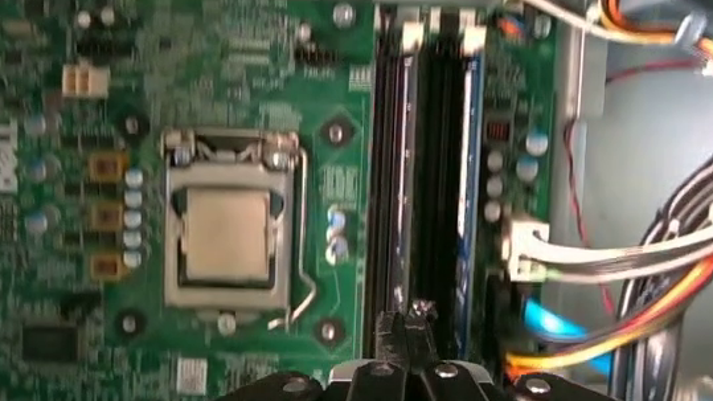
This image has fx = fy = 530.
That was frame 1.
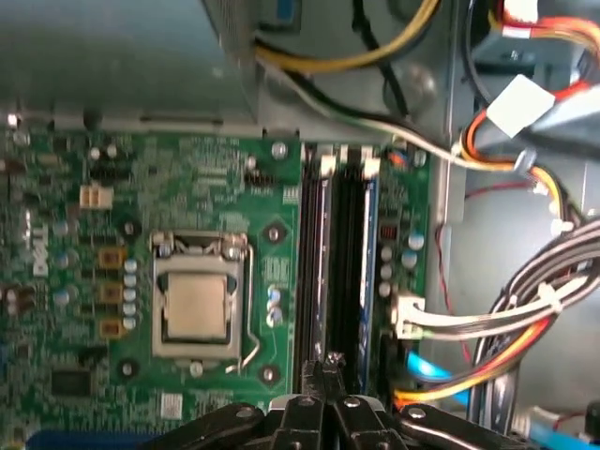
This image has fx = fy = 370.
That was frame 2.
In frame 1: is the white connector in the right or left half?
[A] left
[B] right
B
